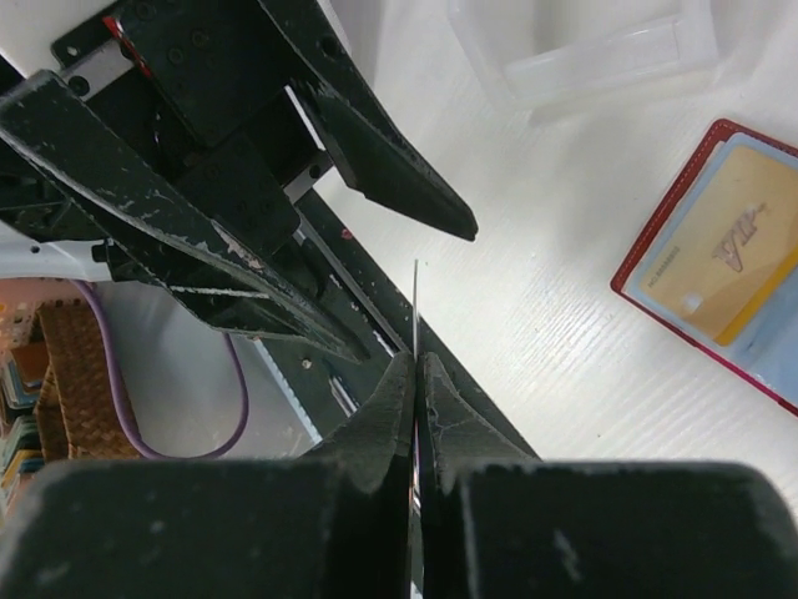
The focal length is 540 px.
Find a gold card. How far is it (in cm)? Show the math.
Pixel: (763, 212)
Opposite edges: (687, 324), (795, 169)
Span in the image = √((795 − 687)² + (324 − 169)²) = 189 px
Physical span ≈ 8.6 cm
Depth = focal length × physical span ÷ span in the image = 540 × 8.6 ÷ 189 = 24.6 cm
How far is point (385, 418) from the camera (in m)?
0.10
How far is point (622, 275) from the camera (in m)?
0.30
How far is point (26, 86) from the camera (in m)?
0.14
